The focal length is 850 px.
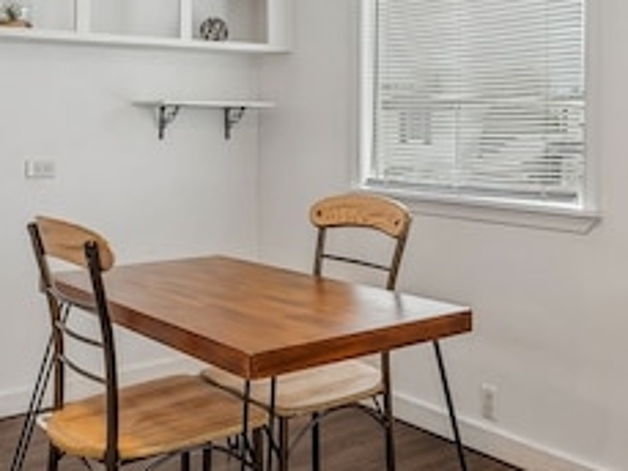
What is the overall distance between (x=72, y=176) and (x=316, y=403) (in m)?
2.12

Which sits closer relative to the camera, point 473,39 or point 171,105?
point 473,39

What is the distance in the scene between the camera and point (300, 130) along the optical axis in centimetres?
444

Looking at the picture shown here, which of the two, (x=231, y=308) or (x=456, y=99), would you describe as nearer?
(x=231, y=308)

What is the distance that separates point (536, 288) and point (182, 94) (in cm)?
216

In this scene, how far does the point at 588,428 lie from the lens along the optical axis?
312 cm

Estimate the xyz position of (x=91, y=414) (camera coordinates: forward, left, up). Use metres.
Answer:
(2.47, 0.61, -0.49)

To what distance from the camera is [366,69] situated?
403 centimetres

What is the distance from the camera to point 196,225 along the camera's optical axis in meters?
4.54

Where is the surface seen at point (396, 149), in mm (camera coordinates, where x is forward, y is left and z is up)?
(3968, -395, 417)

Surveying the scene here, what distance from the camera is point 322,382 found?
268cm

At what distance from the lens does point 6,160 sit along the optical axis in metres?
3.92

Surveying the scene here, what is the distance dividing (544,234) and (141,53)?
222cm

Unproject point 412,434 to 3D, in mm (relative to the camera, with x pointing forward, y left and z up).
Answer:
(3809, -443, -858)

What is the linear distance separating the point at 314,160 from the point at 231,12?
0.99m

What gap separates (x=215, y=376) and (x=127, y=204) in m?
1.71

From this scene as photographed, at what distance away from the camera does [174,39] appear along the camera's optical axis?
4.14m

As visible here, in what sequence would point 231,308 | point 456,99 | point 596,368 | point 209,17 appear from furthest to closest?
point 209,17 > point 456,99 > point 596,368 > point 231,308

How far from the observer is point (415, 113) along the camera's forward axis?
3836 millimetres

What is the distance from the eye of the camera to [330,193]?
426 cm

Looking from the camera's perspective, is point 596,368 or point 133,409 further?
point 596,368

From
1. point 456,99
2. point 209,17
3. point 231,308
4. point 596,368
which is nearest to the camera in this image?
point 231,308

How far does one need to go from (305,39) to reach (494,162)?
4.58 ft
